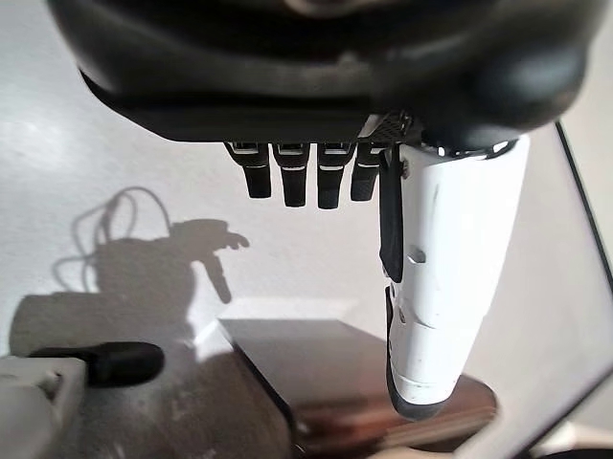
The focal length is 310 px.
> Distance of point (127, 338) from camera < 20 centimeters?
no
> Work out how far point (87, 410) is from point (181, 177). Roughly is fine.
40 centimeters
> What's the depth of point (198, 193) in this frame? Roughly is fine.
60 centimeters
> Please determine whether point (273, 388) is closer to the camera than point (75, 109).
yes
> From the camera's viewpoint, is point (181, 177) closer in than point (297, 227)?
yes
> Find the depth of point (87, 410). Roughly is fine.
45 centimeters
